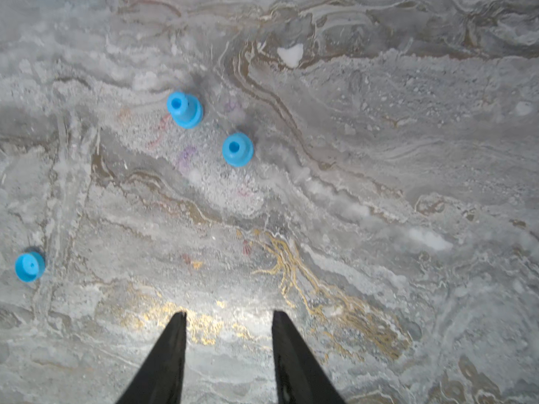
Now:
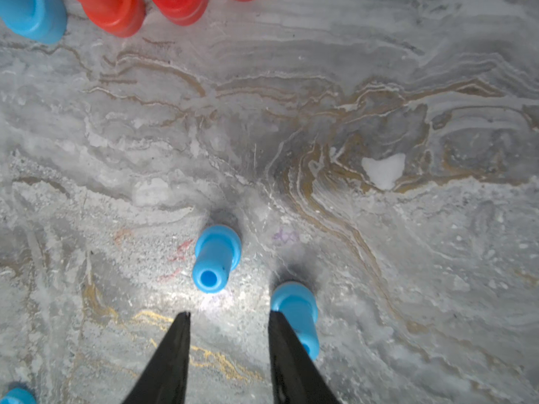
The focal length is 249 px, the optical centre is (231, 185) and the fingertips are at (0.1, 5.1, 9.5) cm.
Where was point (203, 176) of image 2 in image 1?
[178, 67]
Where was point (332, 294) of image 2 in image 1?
[266, 145]
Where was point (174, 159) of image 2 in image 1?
[161, 58]
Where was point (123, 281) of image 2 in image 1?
[122, 149]
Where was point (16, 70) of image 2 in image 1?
[66, 9]
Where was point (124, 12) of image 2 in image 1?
out of view
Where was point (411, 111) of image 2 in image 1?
[303, 17]
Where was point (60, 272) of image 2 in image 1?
[77, 146]
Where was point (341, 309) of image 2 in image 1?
[272, 157]
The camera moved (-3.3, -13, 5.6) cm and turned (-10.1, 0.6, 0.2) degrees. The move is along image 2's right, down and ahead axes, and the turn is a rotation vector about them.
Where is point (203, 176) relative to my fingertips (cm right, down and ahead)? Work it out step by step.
In image 1: (178, 67)
Lens distortion: small
Without the rotation = (178, 67) rotated by (10.1, -0.6, -0.2) degrees = (169, 8)
Disparity in y = 8 - 176 = -168 px
Pixels from centre = 8 - 185 = -177 px
Depth = (focal length * move down - pixels from centre * move ahead) / disparity = (249 * (-13) - (-177) * 5.6) / (-168) = (-3237 - (-991.2)) / (-168) = -2245.8 / (-168) = 13.4 cm
Right of the camera = (x - centre x) * depth / focal length = (203 - 231) * 13.4 / 249 = -1.5 cm
Down from the camera = (y - centre y) * depth / focal length = (176 - 185) * 13.4 / 249 = -0.5 cm
From the fingertips = (right, down, depth) - fingertips = (-1.5, -0.5, 13.4) - (0.1, 5.1, 9.5) = (-1.6, -5.6, 3.9) cm
Between the fingers? no
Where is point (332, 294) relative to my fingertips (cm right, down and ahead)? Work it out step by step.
In image 1: (266, 145)
Lens distortion: small
Without the rotation = (266, 145) rotated by (10.1, -0.6, -0.2) degrees = (265, 98)
Disparity in y = 98 - 294 = -196 px
Pixels from centre = 98 - 185 = -87 px
Depth = (focal length * move down - pixels from centre * move ahead) / disparity = (249 * (-13) - (-87) * 5.6) / (-196) = (-3237 - (-487.2)) / (-196) = -2749.8 / (-196) = 14.0 cm
Right of the camera: about 5.7 cm
Down from the camera: about 5.7 cm
From the fingertips = (right, down, depth) - fingertips = (5.7, 5.7, 14.0) - (0.1, 5.1, 9.5) = (5.6, 0.6, 4.5) cm
Between the fingers? no
